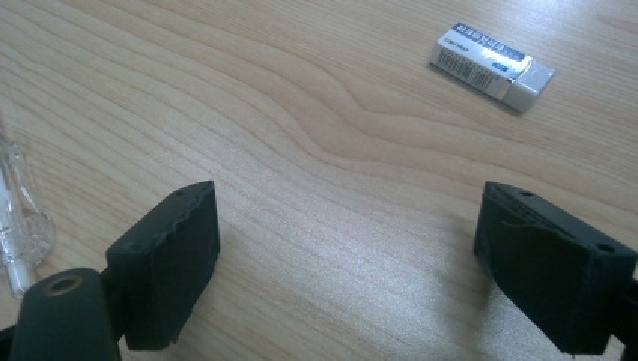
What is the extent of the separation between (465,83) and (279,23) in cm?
8.9

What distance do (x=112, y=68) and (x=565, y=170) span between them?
0.185m

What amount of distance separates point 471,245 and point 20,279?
138 mm

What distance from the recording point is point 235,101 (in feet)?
0.431

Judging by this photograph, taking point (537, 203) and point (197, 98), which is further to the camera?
point (197, 98)

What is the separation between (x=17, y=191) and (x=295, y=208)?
97 millimetres

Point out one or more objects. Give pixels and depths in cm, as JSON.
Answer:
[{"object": "eraser", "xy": [494, 62], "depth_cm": 12.5}, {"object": "wooden table", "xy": [264, 113], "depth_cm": 12.8}]

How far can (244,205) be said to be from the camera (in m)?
0.110

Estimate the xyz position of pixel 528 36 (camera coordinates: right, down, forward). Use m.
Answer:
(0.097, -0.066, 0.149)

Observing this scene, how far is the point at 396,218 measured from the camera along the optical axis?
10.7 centimetres

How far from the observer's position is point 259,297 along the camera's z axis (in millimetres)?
96

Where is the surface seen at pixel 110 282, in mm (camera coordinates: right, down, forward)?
(-38, 19, 60)

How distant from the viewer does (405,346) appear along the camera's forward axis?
0.089 metres

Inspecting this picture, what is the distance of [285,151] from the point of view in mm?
120

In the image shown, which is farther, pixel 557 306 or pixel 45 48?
pixel 45 48

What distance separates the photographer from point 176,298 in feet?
0.221

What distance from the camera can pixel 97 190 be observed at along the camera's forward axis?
11.3 cm
